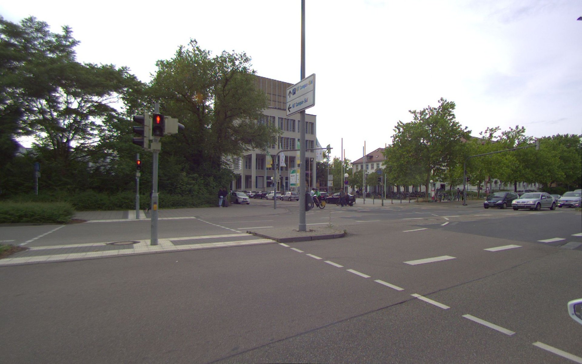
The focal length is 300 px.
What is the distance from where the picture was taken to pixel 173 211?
18.7 meters

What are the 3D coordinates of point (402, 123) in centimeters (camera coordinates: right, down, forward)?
(1437, -768, 3920)

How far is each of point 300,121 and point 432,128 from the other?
32861 mm

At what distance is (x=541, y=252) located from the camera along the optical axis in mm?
6707

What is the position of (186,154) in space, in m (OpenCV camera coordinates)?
(-11.23, -2.96, 31.35)

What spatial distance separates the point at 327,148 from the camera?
98.1ft

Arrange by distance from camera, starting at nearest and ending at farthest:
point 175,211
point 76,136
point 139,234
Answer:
point 139,234, point 175,211, point 76,136

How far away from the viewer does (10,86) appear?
1973 cm

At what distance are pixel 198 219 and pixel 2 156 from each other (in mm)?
17002

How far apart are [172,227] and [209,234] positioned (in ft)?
10.5

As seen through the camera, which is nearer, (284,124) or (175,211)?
(175,211)

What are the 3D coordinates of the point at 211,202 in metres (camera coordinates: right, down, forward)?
(-7.36, 1.55, 26.80)

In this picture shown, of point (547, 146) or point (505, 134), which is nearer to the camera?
point (505, 134)

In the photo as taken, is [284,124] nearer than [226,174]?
No

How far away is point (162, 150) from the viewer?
99.4ft

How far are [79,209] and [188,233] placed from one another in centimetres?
1462

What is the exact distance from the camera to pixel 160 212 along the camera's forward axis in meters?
18.0

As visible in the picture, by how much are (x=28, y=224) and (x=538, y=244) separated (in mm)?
17789

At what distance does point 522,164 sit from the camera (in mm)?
51414

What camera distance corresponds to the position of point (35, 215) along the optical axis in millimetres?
13819

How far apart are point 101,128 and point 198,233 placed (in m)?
23.3

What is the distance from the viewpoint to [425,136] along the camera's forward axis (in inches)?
1595

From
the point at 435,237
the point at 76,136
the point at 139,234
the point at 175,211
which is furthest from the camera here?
the point at 76,136
